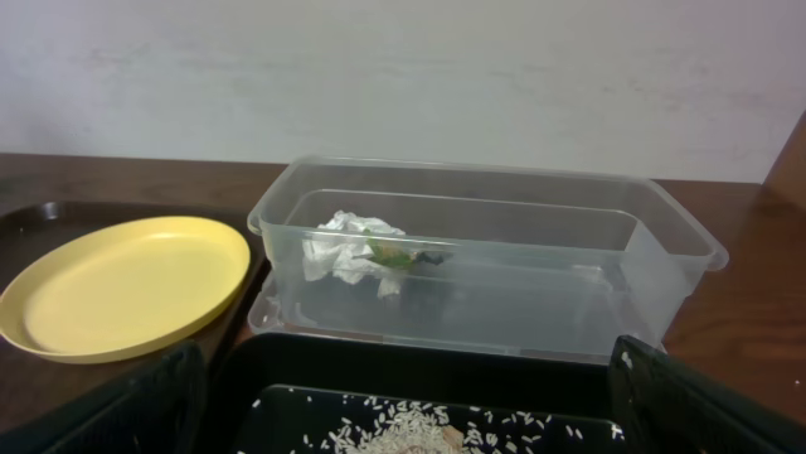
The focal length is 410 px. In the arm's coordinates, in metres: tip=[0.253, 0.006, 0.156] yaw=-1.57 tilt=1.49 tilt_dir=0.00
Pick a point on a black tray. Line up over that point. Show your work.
Black tray: at (43, 384)
Spot straight below the gripper: below the image
Gap right in the image ≈ -0.239 m
Gap up in the image ≈ 0.117 m
Image right, in the arm's axes = (cos(yaw), sin(yaw)) = (cos(-1.57), sin(-1.57)) = (0.001, -1.000)
Image up, in the arm's axes = (-sin(yaw), cos(yaw)) = (1.000, 0.001)
Move = gap right * image right + gap up * image up = -0.239 * (0.001, -1.000) + 0.117 * (1.000, 0.001) = (0.117, 0.239) m
Target = tip + move = (0.253, 0.006) + (0.117, 0.239) = (0.370, 0.245) m
Length of the move = sqrt(0.117^2 + 0.239^2) = 0.266 m
Lined up before moving (within 0.02 m)? 0.266 >= 0.02, so no
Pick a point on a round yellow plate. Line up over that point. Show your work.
Round yellow plate: at (135, 284)
Spot straight below the gripper: below the image
Gap right in the image ≈ -0.236 m
Gap up in the image ≈ 0.221 m
Image right, in the arm's axes = (cos(yaw), sin(yaw)) = (cos(-1.57), sin(-1.57)) = (0.001, -1.000)
Image up, in the arm's axes = (-sin(yaw), cos(yaw)) = (1.000, 0.001)
Move = gap right * image right + gap up * image up = -0.236 * (0.001, -1.000) + 0.221 * (1.000, 0.001) = (0.221, 0.236) m
Target = tip + move = (0.253, 0.006) + (0.221, 0.236) = (0.474, 0.242) m
Length of the move = sqrt(0.221^2 + 0.236^2) = 0.323 m
Lined up before moving (within 0.02 m)? 0.323 >= 0.02, so no
